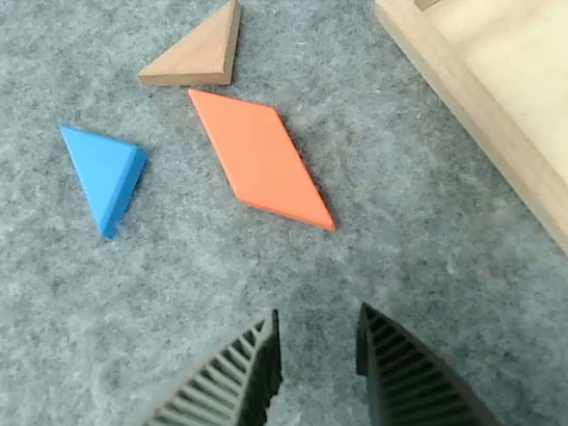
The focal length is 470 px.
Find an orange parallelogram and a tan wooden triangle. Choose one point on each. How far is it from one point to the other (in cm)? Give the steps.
Orange parallelogram: pixel (261, 157), depth ~ 17.4 cm
Tan wooden triangle: pixel (198, 54), depth ~ 18.8 cm
Difference in the image plane ~ 5.1 cm
Depth difference = 18.8 - 17.4 = 1.4 cm
Distance = sqrt(difference in the image plane**2 + depth difference**2) = sqrt(5.1**2 + 1.4**2) = 5.3 cm
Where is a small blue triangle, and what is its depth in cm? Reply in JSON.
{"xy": [104, 170], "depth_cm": 18.3}
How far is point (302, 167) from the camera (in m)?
0.171
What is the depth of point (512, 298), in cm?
15.6
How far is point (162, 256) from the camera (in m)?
0.177
